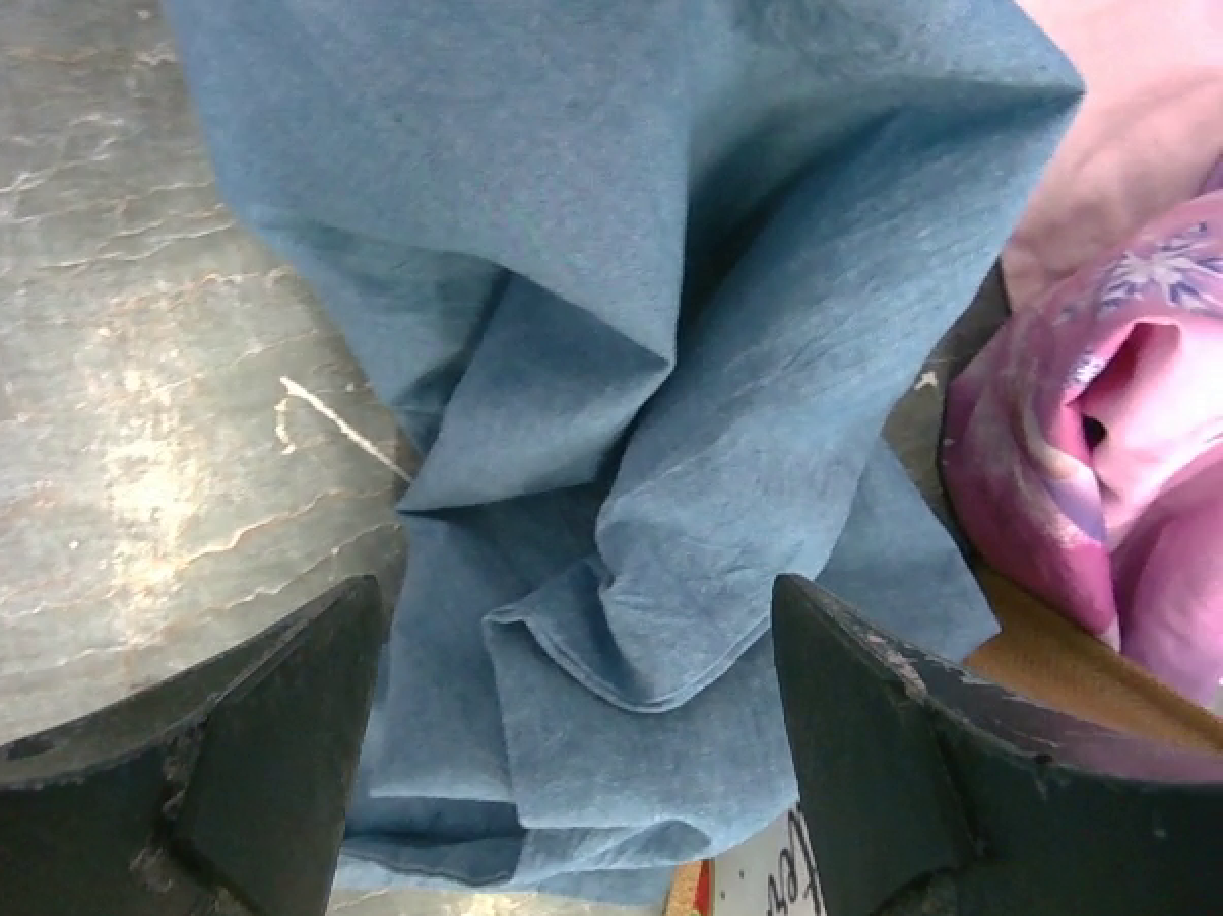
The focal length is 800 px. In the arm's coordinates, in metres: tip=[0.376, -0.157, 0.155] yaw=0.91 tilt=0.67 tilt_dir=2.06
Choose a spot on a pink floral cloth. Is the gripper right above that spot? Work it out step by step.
Pink floral cloth: at (1085, 417)
Where the gripper would land: (476, 467)
Offset right in the picture: about 0.189 m
Offset up in the picture: about 0.010 m
Picture right, in the arm's axes = (cos(yaw), sin(yaw)) = (cos(0.91), sin(0.91)) = (0.614, 0.790)
Picture up, in the arm's axes = (-sin(yaw), cos(yaw)) = (-0.790, 0.614)
Move = offset right * picture right + offset up * picture up = 0.189 * (0.614, 0.790) + 0.010 * (-0.790, 0.614) = (0.108, 0.155) m
Goal = tip + move = (0.376, -0.157) + (0.108, 0.155) = (0.484, -0.002) m
Distance to move = sqrt(0.108^2 + 0.155^2) = 0.189 m
Lined up (within 0.02 m)? 0.189 >= 0.02, so no
